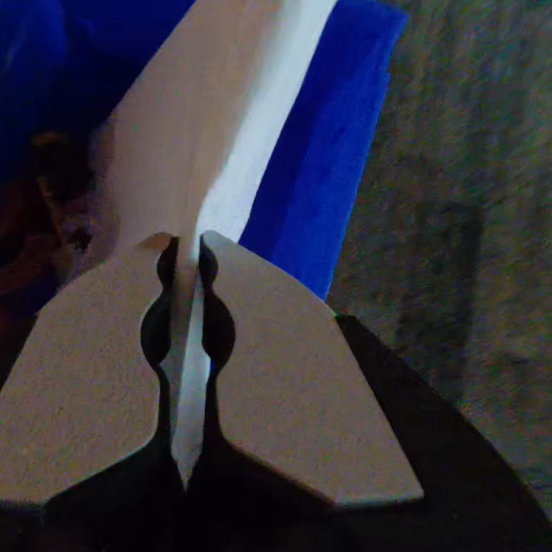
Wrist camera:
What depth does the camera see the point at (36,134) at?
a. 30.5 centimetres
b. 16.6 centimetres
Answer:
a. 30.5 centimetres
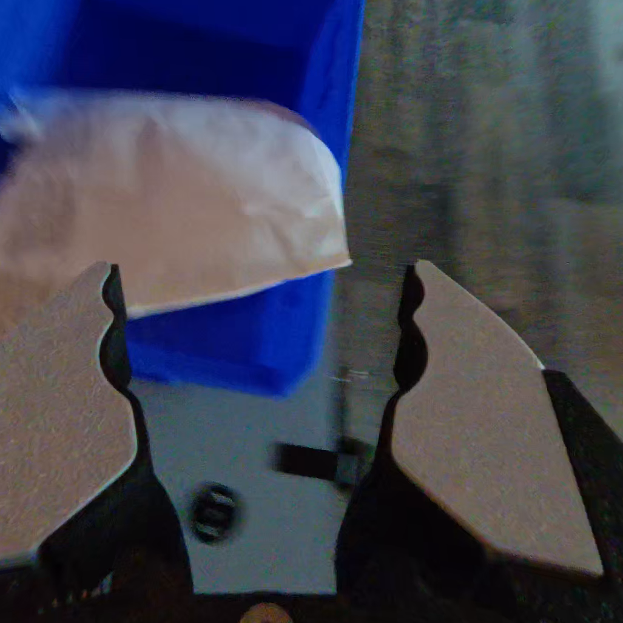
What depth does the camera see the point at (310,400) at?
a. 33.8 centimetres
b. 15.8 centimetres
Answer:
a. 33.8 centimetres
